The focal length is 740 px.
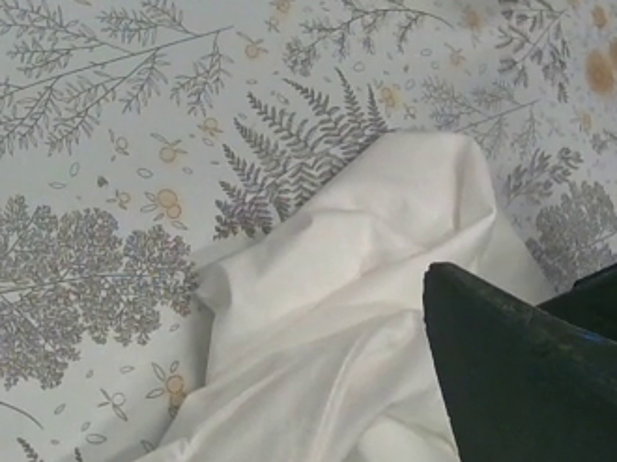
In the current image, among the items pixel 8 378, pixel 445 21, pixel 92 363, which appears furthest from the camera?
pixel 445 21

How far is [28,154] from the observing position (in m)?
0.339

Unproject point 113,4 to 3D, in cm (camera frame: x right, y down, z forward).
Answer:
(-10.4, -12.1, 37.5)

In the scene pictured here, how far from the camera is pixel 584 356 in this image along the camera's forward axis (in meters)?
0.100

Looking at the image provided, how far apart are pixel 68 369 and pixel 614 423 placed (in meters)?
0.296

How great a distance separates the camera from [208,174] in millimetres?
399

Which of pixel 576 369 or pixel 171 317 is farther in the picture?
pixel 171 317

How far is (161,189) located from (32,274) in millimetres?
82

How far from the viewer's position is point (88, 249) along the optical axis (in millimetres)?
352

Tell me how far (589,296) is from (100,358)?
0.276 metres

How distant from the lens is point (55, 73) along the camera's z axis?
35.1 cm

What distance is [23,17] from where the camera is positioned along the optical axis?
13.57 inches

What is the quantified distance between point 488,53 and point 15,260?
386 millimetres

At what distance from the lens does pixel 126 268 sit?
363 millimetres

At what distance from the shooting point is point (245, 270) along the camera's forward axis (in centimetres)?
37.7

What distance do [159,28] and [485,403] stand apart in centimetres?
32.1

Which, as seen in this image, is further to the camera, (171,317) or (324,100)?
(324,100)

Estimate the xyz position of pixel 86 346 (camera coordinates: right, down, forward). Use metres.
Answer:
(-0.107, 0.056, 0.346)

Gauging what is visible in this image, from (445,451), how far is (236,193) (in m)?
0.169

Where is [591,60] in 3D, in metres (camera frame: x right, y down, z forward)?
(0.238, -0.145, 0.646)

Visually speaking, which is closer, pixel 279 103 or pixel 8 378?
pixel 8 378

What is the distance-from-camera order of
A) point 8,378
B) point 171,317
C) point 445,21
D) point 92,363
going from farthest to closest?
point 445,21
point 171,317
point 92,363
point 8,378

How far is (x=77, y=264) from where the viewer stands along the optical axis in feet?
1.141
